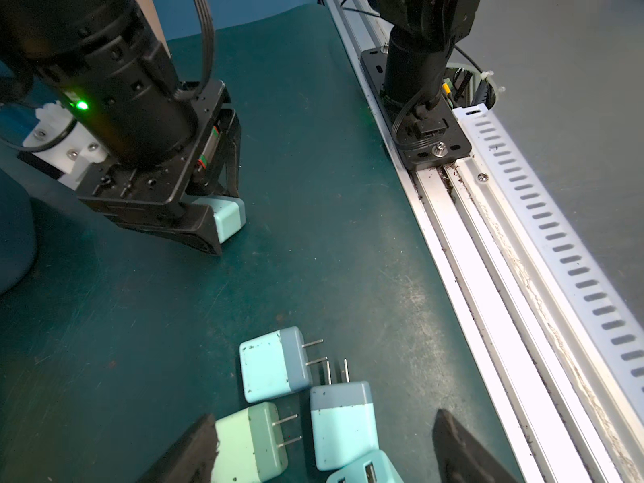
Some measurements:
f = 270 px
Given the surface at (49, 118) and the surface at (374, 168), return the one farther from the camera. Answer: The surface at (374, 168).
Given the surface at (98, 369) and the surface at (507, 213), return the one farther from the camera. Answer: The surface at (507, 213).
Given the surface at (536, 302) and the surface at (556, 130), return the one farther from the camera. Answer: The surface at (556, 130).
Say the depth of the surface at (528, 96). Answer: About 315 mm.
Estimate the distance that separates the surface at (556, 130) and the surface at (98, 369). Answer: About 480 mm.
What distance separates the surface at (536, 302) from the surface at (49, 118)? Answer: About 356 mm.
